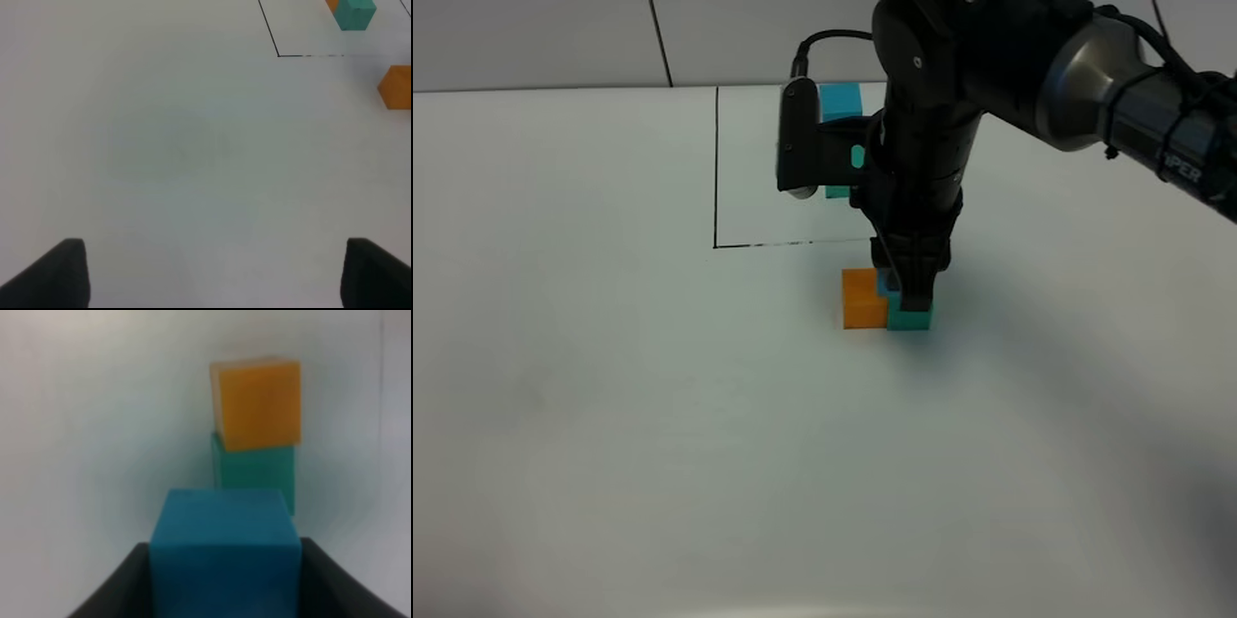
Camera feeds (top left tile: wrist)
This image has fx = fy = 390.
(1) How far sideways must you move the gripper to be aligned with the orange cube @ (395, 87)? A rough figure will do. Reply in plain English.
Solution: Around 226 millimetres right.
